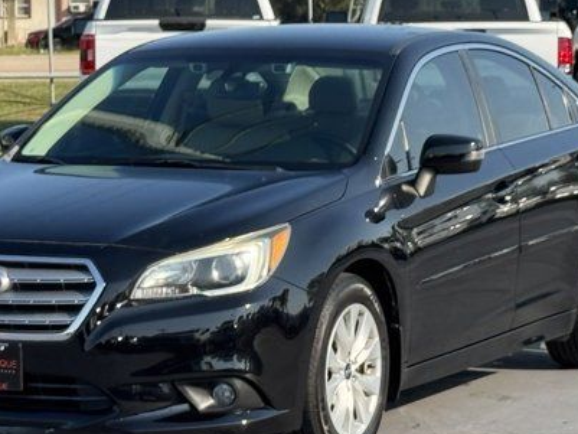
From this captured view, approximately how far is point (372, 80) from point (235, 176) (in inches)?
33.7

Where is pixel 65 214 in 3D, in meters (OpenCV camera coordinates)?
(-0.80, -0.01, 7.35)

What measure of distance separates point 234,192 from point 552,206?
6.40 ft

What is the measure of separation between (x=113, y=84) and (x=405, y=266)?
1.75 meters

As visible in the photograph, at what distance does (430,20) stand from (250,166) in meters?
12.8

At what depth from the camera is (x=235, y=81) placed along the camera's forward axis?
8475 millimetres

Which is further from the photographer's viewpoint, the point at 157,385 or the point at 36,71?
the point at 36,71

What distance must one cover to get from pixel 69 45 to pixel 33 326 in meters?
63.6

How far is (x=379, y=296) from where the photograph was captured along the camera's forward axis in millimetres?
7821

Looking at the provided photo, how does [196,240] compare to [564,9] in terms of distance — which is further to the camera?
[564,9]

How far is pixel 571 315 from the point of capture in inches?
361

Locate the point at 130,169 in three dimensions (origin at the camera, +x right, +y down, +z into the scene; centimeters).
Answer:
(-62, -19, 802)

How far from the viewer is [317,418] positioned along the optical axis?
7.30 metres

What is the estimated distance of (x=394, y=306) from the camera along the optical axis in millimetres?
7802

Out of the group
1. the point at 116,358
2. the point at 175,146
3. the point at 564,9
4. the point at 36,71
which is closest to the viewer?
the point at 116,358

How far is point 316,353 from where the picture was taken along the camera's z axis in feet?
23.8

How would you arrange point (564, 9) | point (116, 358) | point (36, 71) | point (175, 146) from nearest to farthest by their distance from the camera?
1. point (116, 358)
2. point (175, 146)
3. point (564, 9)
4. point (36, 71)

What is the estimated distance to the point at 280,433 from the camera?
7263mm

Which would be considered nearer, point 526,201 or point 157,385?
point 157,385

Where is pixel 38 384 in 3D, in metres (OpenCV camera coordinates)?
(-0.86, 0.57, 7.05)

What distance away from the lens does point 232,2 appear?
21.8 metres

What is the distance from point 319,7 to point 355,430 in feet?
233

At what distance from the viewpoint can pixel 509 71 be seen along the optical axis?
9122mm
